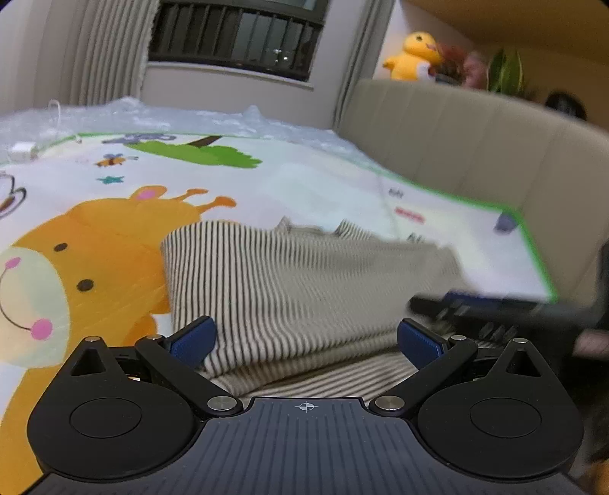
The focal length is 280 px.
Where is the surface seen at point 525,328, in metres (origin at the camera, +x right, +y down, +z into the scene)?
(0.121, 0.042, 0.118)

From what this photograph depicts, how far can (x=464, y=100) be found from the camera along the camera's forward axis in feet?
1.88

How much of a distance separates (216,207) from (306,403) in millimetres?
256

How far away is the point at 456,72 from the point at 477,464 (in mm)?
1207

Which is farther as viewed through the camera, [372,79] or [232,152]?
[372,79]

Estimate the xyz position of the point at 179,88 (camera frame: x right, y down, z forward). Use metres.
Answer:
(-0.914, -1.183, 1.671)

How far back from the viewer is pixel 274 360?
0.14m

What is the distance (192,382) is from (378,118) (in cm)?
110.2

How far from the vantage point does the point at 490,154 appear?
500 millimetres

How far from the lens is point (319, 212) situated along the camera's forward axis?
0.37m

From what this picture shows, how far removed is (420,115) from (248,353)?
2.803ft

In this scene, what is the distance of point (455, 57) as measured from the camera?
0.76 m

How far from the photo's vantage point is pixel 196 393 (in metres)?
0.06

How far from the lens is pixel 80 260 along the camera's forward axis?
17.7 centimetres

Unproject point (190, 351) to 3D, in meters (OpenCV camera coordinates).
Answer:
(-0.047, 0.041, 0.106)

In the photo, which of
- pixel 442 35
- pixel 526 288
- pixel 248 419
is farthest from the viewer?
pixel 442 35

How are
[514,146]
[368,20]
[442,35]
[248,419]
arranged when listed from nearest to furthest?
[248,419], [514,146], [442,35], [368,20]

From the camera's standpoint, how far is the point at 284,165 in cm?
50.3

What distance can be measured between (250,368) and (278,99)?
212.9 centimetres

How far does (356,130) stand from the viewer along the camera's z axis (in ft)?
3.77

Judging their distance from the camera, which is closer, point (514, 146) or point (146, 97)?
point (514, 146)

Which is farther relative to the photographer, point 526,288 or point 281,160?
point 281,160

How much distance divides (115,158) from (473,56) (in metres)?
1.49
